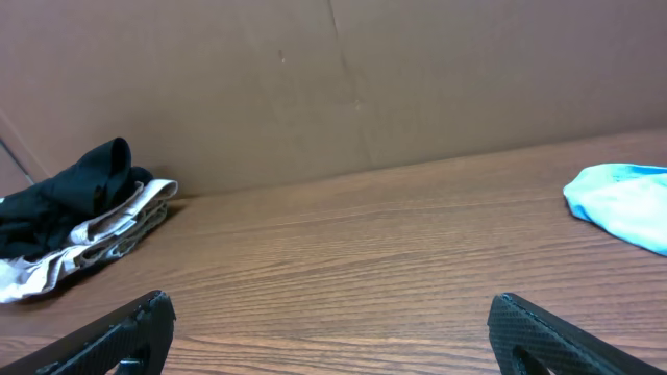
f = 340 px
Of the pair the blue shirt at column 627, row 203 and the brown cardboard wall at column 334, row 83, the one farther out is the brown cardboard wall.
The photo places the spot at column 498, row 158 at a depth of 55.6 centimeters.
The estimated depth of the spot at column 278, row 228 from the camera is 54.0 centimeters.
When the spot at column 574, row 92 and the spot at column 282, row 355 are compared by distance to the camera, the closer is the spot at column 282, row 355.
